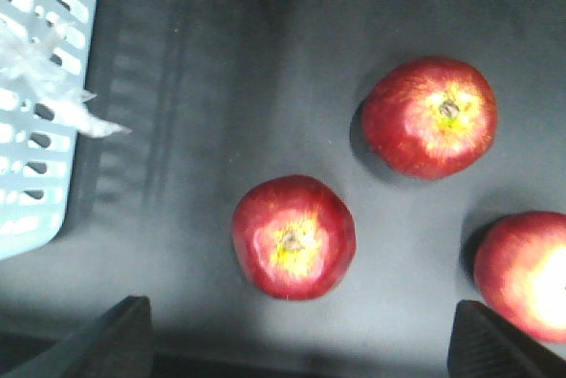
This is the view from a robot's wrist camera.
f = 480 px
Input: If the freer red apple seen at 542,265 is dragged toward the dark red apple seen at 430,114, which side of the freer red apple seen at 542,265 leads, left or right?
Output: Left
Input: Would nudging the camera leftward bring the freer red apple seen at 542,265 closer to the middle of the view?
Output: No
